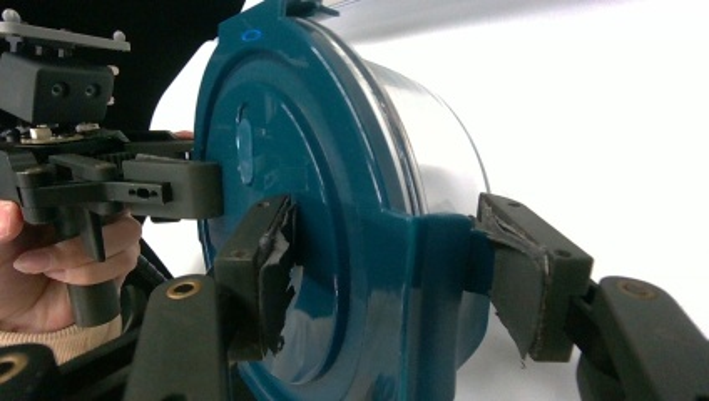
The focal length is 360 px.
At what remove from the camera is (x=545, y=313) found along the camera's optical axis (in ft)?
0.220

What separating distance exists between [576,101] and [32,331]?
33.2cm

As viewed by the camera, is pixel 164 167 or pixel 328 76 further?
pixel 164 167

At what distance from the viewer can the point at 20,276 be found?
0.692ft

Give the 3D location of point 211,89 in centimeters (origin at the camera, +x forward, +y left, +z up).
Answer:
(15.6, 6.1, 4.8)

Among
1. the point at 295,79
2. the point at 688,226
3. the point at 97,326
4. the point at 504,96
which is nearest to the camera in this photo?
the point at 295,79

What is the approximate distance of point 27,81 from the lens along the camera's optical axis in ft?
0.572

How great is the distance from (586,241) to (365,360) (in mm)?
100

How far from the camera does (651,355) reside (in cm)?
5.0

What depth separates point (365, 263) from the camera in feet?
0.264

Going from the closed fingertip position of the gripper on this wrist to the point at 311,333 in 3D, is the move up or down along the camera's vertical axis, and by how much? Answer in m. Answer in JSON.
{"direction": "down", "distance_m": 0.031}

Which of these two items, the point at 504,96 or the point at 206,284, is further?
the point at 504,96

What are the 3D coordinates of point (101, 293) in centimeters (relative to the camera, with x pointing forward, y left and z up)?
(21.8, 15.3, -5.6)

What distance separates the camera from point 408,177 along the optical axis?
0.258 feet

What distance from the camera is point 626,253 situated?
12.5cm

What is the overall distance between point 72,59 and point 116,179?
106mm

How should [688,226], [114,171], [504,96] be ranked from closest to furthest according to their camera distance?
[688,226]
[114,171]
[504,96]

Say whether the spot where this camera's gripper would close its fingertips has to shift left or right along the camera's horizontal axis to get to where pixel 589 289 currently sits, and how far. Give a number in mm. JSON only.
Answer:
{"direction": "right", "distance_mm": 36}

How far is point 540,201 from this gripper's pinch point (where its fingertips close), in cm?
7.8

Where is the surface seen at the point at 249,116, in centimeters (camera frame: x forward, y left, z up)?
(12.5, 3.6, 2.9)

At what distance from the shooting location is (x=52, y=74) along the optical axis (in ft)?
0.594

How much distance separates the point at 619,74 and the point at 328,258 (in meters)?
0.141

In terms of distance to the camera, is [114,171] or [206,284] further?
[114,171]

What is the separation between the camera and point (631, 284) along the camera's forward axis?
65 mm

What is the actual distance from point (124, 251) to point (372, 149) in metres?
0.207

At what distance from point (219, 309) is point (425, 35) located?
219 mm

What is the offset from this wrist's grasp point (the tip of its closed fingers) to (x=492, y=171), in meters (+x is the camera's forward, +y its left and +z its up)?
(0.056, -0.056, 0.020)
